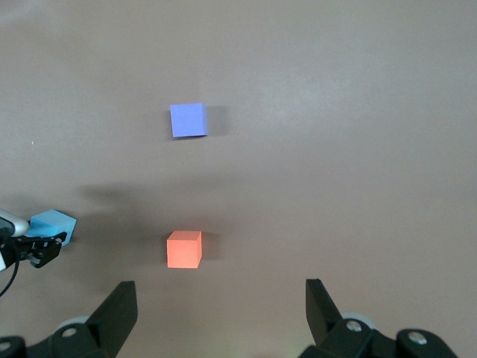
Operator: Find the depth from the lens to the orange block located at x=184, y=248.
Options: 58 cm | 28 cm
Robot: 58 cm
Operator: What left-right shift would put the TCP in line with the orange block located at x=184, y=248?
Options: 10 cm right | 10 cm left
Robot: 10 cm left
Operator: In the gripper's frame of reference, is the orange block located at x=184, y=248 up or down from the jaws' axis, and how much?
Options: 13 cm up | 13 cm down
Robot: 13 cm down
